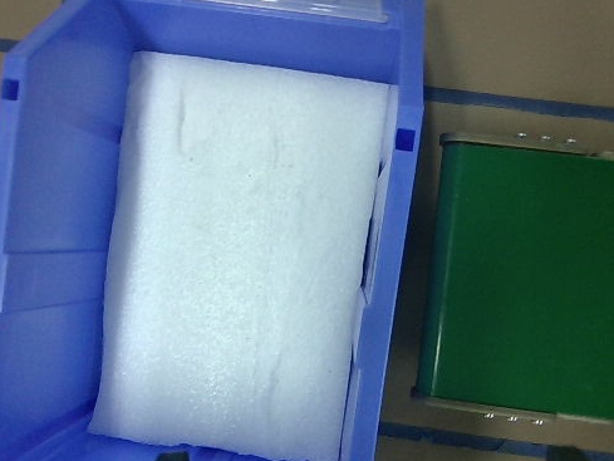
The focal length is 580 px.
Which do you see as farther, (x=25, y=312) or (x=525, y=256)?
(x=525, y=256)

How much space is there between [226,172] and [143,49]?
0.327 ft

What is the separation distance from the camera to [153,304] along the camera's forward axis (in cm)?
38.4

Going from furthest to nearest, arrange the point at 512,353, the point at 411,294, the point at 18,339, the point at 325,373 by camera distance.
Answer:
the point at 411,294, the point at 325,373, the point at 512,353, the point at 18,339

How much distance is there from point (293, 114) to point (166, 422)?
8.60 inches

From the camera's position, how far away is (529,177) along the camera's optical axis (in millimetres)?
330

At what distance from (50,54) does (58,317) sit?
0.478 ft

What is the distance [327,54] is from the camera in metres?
0.370

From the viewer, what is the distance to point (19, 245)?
0.298 m

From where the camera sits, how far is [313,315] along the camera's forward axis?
377 mm

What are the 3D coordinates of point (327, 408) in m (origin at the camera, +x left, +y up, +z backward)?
(-0.013, -0.116, -0.375)

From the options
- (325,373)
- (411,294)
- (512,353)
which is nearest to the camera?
(512,353)

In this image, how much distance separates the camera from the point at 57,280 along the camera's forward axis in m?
0.333

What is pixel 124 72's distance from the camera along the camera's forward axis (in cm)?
39.0

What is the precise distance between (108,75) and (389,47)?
17.5cm

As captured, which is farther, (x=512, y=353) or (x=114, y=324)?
(x=114, y=324)

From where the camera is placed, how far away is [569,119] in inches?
15.79

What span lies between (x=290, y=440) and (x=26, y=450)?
0.156 metres

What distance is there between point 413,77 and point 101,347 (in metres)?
0.267

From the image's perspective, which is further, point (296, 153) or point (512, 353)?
point (296, 153)

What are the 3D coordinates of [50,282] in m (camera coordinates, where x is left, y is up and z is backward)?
(0.143, -0.029, -0.328)

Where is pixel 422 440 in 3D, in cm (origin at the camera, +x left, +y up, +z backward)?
(-8.1, -14.7, -40.1)

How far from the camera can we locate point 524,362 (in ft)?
1.072
